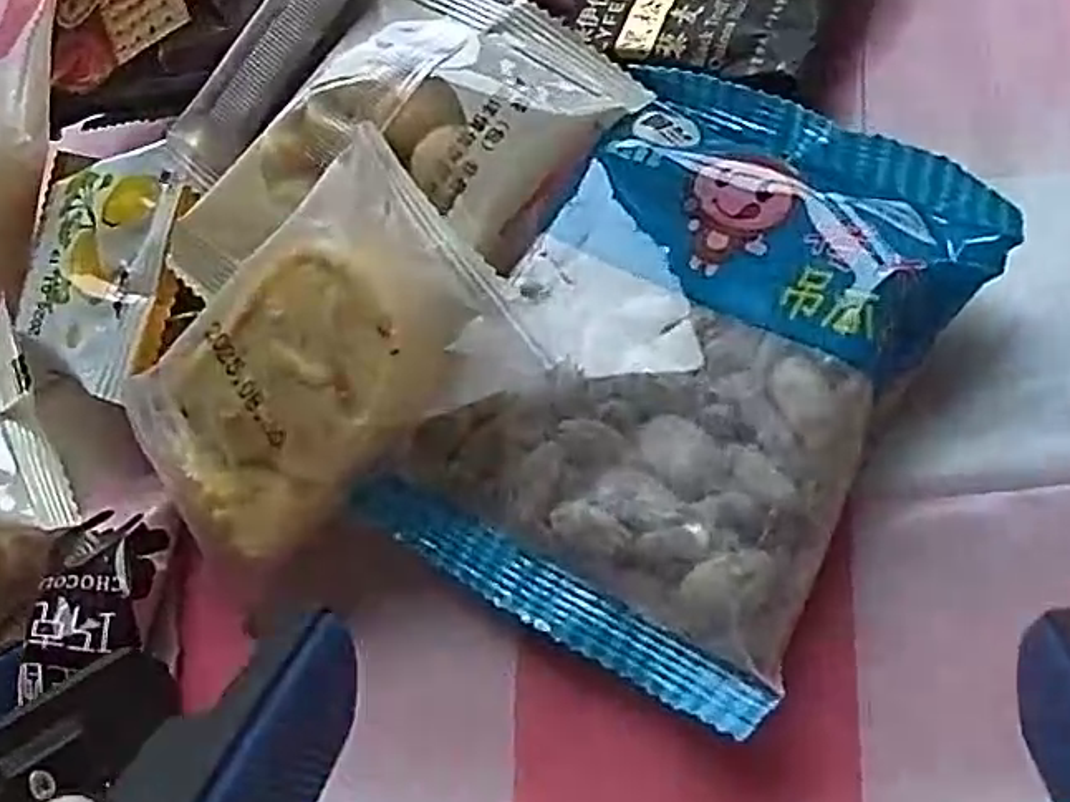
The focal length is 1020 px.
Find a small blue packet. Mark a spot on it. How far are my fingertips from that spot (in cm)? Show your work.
Where the fingertips would meet: pixel (697, 627), depth ≈ 12.9 cm
Small blue packet: pixel (741, 267), depth ≈ 15.9 cm
Ahead = object depth − fingertip depth = 15.9 − 12.9 = 3.0 cm
Right of the fingertips ≈ 0.7 cm
Down from the fingertips ≈ -4.9 cm
Total distance = √(ahead² + right² + down²) = √(3.0² + 0.7² + (-4.9)²) = 5.8 cm
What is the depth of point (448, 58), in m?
0.180
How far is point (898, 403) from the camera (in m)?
0.165
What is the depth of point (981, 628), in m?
0.147
